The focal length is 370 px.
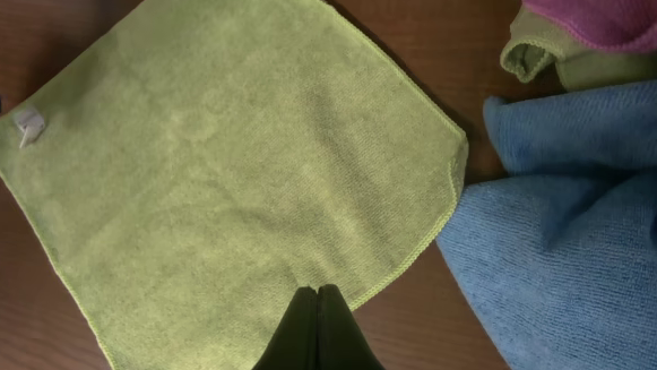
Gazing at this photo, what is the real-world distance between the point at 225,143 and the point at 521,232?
206mm

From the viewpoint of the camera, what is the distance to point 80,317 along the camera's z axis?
28.2cm

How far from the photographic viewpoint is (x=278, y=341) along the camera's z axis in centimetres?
6.6

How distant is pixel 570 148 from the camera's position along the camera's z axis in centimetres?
20.6

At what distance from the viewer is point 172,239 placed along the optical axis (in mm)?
276

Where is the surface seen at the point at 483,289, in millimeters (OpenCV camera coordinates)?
(89, 60, 216)

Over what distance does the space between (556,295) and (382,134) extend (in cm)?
13.9

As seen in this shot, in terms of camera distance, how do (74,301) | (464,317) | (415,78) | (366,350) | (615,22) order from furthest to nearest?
(74,301), (415,78), (464,317), (615,22), (366,350)

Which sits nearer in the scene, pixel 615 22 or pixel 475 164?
pixel 615 22

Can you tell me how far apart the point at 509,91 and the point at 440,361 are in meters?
0.183

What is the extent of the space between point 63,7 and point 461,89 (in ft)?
1.168

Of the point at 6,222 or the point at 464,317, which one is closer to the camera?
the point at 464,317

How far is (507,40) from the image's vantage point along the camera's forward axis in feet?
0.832

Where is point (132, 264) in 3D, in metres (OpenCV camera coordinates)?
(-0.153, 0.062, 0.279)

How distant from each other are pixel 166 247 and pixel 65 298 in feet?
0.327

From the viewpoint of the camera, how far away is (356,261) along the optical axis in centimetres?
25.2

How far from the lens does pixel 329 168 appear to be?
0.263 m

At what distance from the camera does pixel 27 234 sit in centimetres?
29.9

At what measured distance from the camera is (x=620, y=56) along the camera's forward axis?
0.196 metres

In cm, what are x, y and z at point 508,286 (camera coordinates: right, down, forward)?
(9.8, 5.5, 20.4)

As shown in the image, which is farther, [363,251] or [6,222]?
[6,222]

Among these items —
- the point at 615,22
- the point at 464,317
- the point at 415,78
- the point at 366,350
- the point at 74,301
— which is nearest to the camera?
the point at 366,350

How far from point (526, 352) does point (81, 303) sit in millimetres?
314
